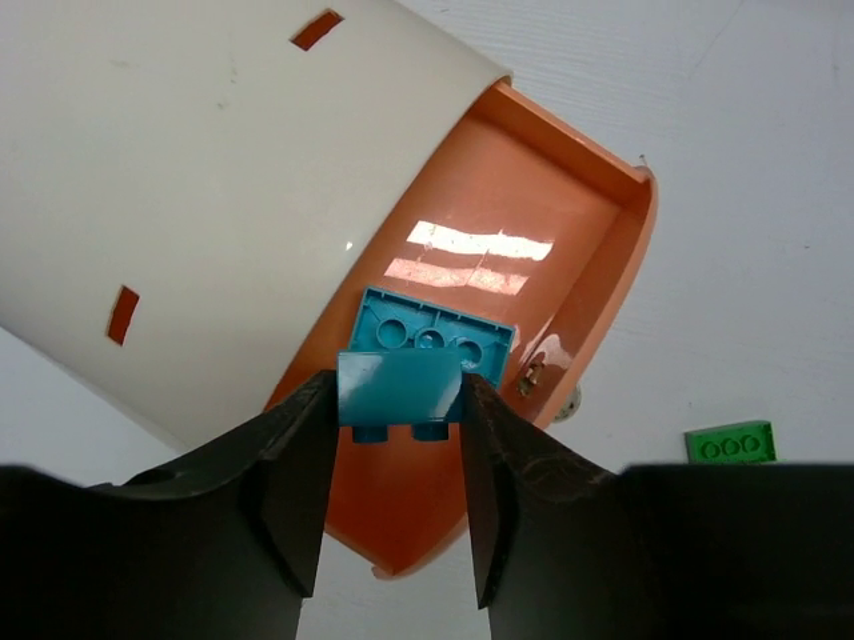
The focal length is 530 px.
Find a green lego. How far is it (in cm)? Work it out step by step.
Pixel: (745, 443)
Edges: (687, 451), (771, 439)
Size in the image = √((771 - 687)² + (451 - 439)²) = 85 px
Physical size ≈ 6.8 cm
Depth = focal length · physical size / size in the image = 530 · 6.8 / 85 = 42.4 cm
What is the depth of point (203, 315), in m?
0.166
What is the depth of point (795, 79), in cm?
42.0
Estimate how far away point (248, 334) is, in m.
0.164
